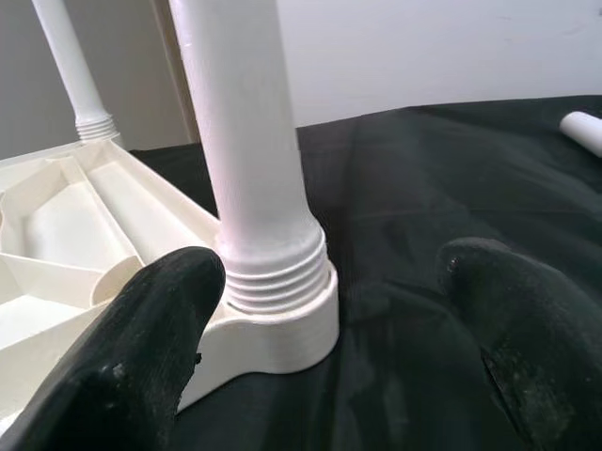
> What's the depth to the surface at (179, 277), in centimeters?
It's about 8.0 centimeters away.
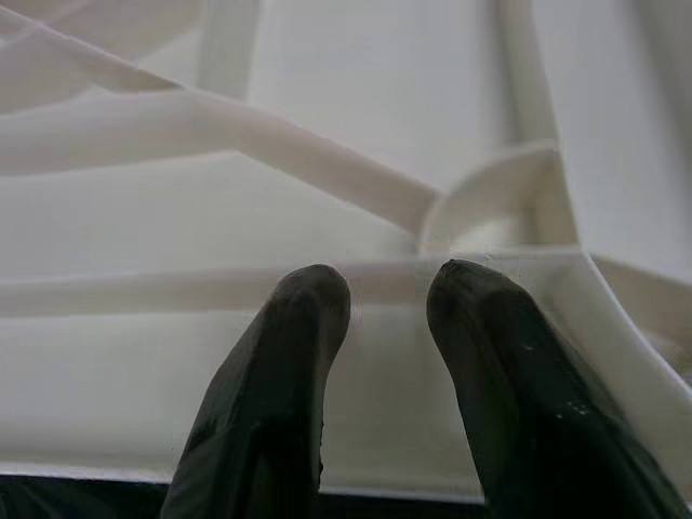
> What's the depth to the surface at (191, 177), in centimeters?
It's about 14.7 centimeters away.
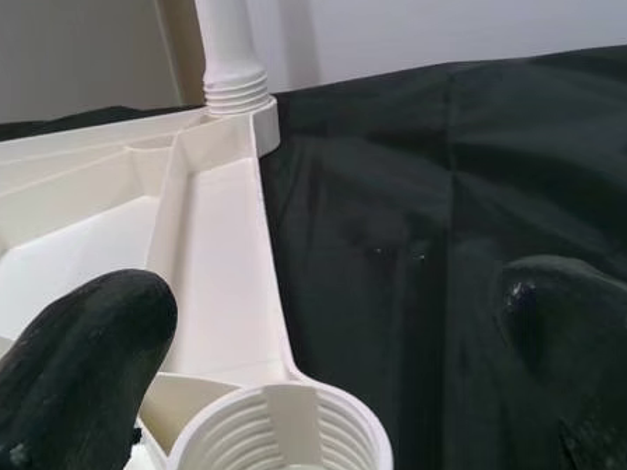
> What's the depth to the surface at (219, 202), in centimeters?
It's about 30.1 centimeters away.
